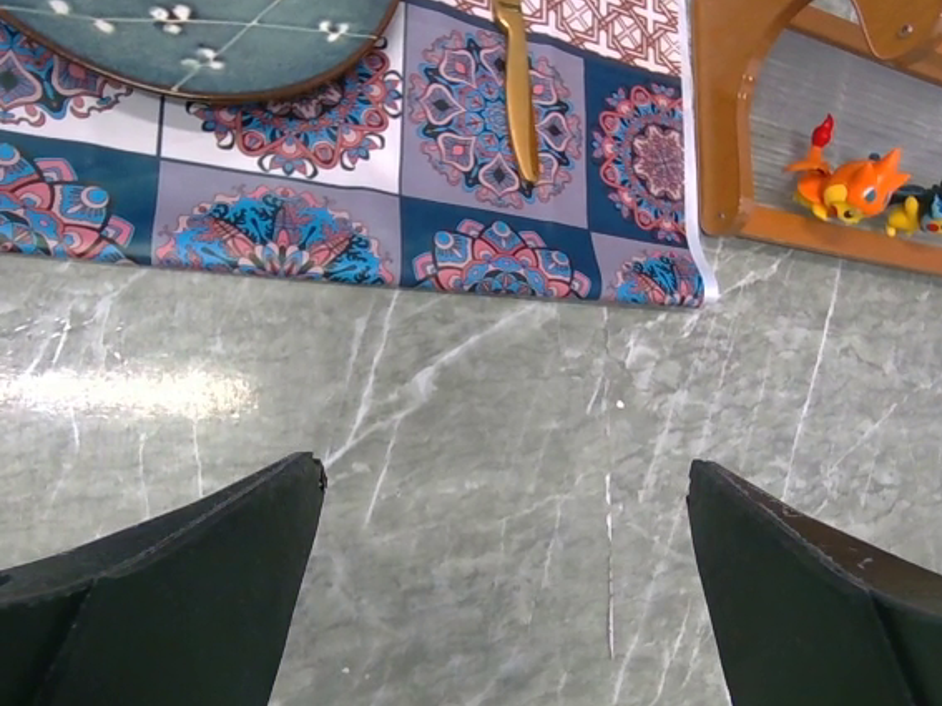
What distance along the pointing axis separates the jaws from the orange creature seen at [851, 191], in millimeters? A rough figure will do. Answer: 271 millimeters.
Which direction and how far sideways to align the fingertips with the orange creature seen at [851, 191], in millimeters? A rough figure will do. Answer: 201 millimeters right.
